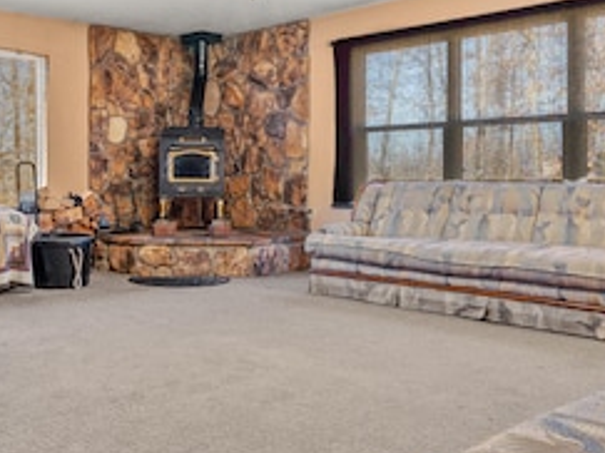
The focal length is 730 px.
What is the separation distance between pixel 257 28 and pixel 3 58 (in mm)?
2719

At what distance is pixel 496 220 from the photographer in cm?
559

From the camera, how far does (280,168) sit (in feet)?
25.0

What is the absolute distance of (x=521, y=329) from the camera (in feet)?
15.7

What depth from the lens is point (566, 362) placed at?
3.92 metres

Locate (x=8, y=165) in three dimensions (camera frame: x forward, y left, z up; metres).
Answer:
(6.54, 2.83, 0.58)

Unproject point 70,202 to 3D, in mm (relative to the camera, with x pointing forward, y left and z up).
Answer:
(6454, 2166, 218)

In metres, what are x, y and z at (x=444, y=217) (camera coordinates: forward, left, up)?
(5.80, -1.01, 0.08)

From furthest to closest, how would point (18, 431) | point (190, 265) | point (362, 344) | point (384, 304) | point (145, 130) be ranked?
point (145, 130) > point (190, 265) > point (384, 304) > point (362, 344) > point (18, 431)

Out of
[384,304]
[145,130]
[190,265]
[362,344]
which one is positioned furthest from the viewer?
[145,130]

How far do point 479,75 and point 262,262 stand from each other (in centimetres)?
246

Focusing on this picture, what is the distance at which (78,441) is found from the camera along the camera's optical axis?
2.41 metres

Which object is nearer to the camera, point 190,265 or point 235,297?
point 235,297

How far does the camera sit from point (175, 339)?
399 centimetres

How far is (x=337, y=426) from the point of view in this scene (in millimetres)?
2734

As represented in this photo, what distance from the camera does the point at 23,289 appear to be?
18.1 ft

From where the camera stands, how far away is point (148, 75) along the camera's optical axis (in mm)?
7690

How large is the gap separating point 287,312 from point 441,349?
122 cm

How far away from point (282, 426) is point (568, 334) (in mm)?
2526

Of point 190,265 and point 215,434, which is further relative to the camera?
point 190,265

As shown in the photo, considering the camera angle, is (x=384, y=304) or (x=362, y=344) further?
(x=384, y=304)

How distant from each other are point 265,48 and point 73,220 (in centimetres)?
285

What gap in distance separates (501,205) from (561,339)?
4.55 ft
